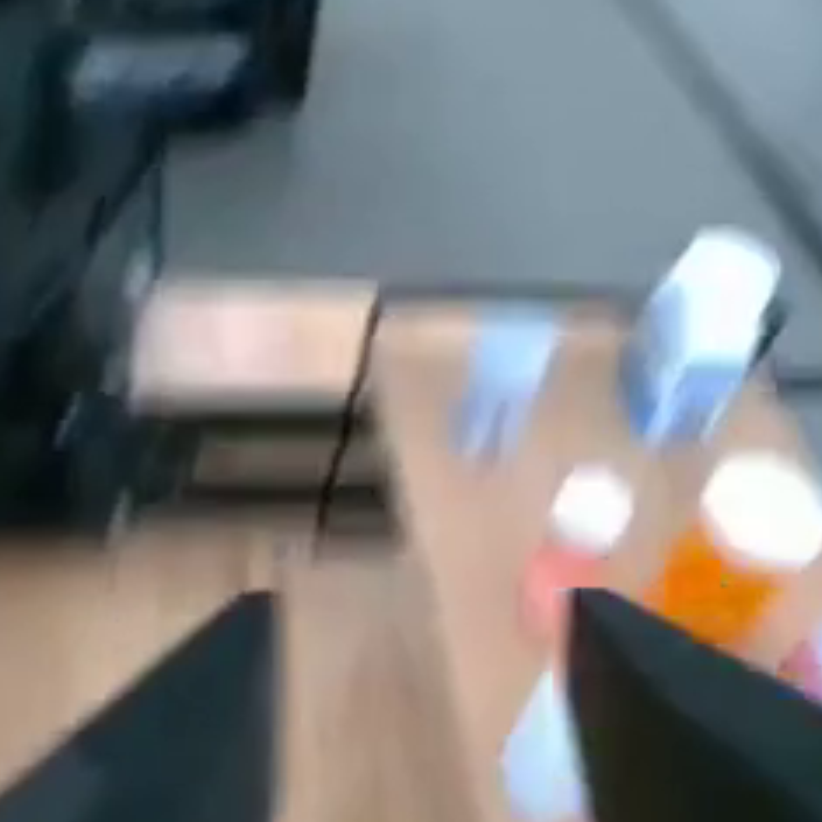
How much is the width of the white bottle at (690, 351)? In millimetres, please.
The estimated width of the white bottle at (690, 351) is 48 millimetres.
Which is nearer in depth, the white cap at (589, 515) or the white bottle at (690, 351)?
The nearer to the camera, of the white cap at (589, 515) and the white bottle at (690, 351), is the white cap.
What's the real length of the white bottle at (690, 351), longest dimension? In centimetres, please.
The span of the white bottle at (690, 351) along its longest direction is 9.5 centimetres.
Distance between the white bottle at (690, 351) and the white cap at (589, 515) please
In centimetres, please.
The 3D distance between the white bottle at (690, 351) and the white cap at (589, 515) comes to 11.4 centimetres.
